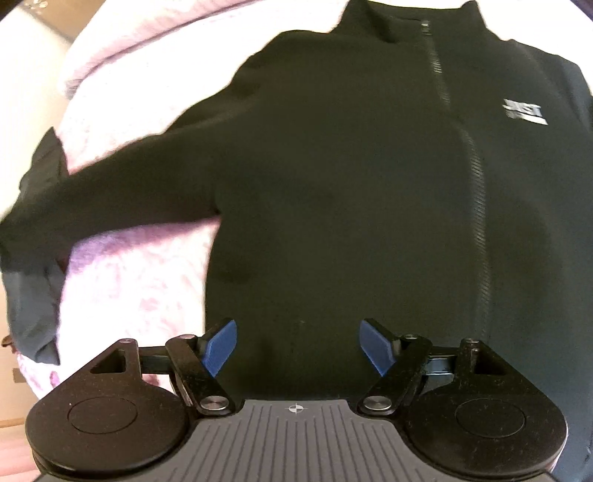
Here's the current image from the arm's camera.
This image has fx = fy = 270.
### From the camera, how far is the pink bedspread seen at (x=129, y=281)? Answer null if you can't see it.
About 24.0 centimetres.

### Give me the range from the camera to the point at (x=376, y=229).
About 18.1 centimetres.

